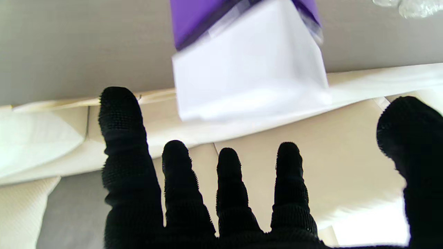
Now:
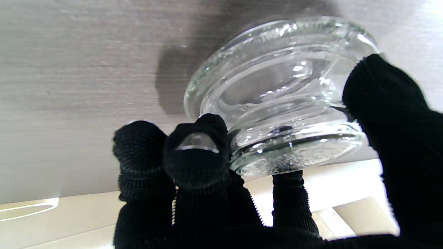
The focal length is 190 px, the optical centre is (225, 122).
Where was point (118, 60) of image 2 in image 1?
out of view
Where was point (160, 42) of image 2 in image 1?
out of view
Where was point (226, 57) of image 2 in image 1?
out of view
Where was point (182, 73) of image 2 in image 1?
out of view
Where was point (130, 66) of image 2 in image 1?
out of view
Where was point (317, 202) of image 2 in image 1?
[376, 89]
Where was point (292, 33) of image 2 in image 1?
out of view
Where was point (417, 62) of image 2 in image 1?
out of view
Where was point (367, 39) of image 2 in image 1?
out of view
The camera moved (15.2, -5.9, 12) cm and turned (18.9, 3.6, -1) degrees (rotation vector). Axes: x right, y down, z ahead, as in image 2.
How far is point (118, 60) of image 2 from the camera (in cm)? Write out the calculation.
Same point in image 1: out of view, so can't triangulate
Estimated depth ≈ 8.0 cm
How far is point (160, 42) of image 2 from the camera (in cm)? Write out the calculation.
Same point in image 1: out of view, so can't triangulate
Estimated depth ≈ 7.5 cm
